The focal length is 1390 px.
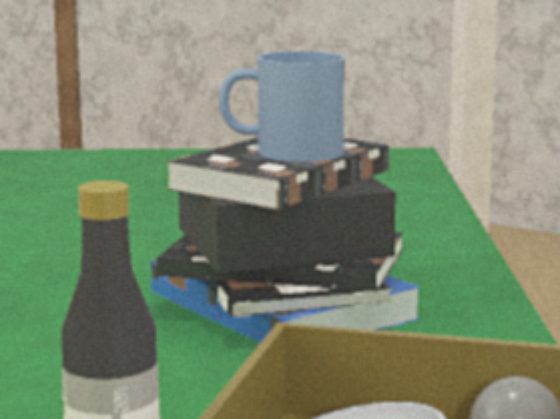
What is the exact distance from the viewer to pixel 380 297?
1.271 m

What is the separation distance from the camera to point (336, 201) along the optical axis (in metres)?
1.275

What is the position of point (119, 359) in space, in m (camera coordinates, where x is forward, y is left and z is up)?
(0.871, 0.099, -0.093)

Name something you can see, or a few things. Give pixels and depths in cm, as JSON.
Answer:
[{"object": "box", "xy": [292, 229], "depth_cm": 126.9}]

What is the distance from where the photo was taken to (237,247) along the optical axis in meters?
1.259

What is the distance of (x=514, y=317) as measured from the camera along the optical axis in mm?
1327

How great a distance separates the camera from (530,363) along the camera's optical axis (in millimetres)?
1040

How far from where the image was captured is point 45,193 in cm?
181.0

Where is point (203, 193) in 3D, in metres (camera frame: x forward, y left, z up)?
(1.275, 0.069, 0.015)

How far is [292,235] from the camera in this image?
50.03 inches

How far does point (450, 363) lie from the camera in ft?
3.469
